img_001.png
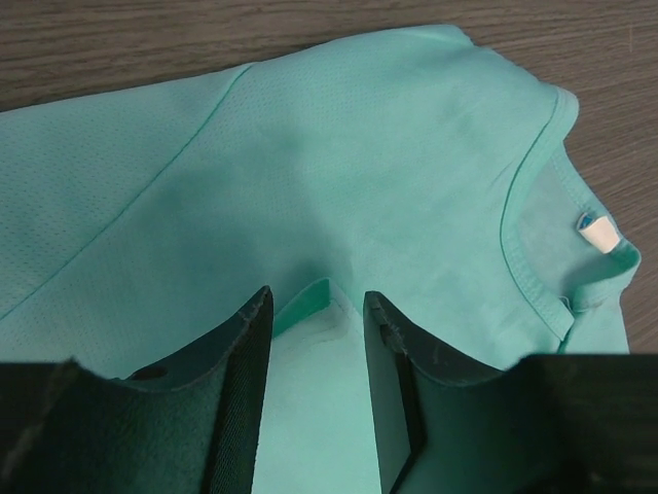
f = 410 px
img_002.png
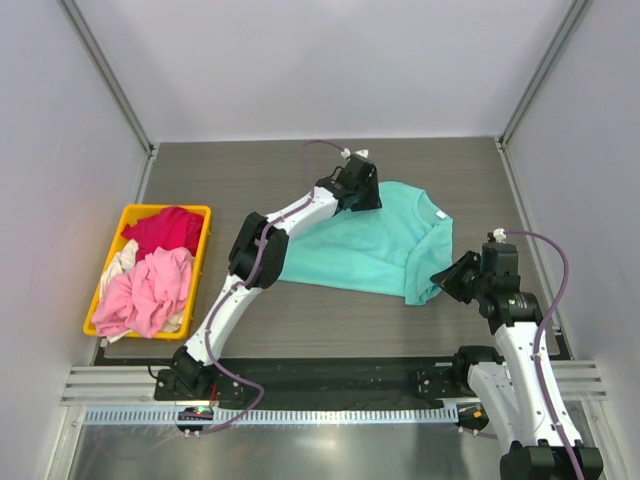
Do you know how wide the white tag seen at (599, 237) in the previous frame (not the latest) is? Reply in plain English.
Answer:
About 18 mm.
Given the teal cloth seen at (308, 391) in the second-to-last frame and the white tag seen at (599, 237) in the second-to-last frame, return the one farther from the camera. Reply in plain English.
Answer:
That would be the white tag.
